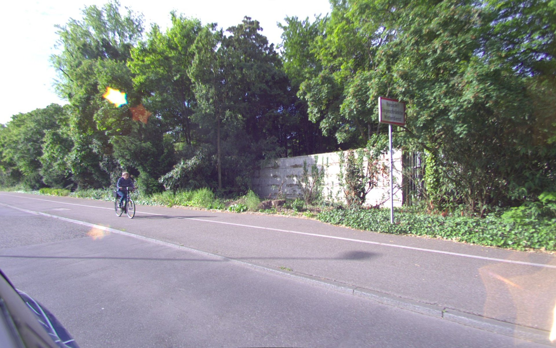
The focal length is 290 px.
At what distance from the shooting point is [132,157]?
57.4ft

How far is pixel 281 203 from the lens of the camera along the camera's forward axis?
33.3ft

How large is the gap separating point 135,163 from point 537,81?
2166 cm

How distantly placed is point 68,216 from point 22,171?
47.1 metres

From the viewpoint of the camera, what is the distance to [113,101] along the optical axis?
19.8 meters

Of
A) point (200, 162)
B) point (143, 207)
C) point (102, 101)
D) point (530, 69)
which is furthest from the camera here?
point (102, 101)

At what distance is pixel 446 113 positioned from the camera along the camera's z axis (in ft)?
25.5

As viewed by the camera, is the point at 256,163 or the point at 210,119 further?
the point at 210,119

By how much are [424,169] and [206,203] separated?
8270 millimetres

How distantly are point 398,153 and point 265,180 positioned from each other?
31.4 ft

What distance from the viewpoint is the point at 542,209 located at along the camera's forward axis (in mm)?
5794

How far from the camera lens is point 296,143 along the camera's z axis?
43.8 metres

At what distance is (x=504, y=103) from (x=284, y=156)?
38.8 ft

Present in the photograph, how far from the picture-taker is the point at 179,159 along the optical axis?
15.0 metres

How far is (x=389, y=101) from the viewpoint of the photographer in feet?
23.1

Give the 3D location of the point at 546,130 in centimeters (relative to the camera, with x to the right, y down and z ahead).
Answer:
(753, -114, 798)

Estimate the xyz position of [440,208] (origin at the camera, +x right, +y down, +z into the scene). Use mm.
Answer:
(3862, 807, 6704)

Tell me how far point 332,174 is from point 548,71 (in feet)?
30.1

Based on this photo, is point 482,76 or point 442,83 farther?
point 442,83

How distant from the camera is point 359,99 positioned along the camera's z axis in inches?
303

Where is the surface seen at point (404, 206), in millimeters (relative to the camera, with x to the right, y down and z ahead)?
(3229, 794, 7155)

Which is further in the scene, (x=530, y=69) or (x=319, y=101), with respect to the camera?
(x=319, y=101)

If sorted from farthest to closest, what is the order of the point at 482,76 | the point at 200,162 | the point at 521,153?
the point at 200,162
the point at 521,153
the point at 482,76
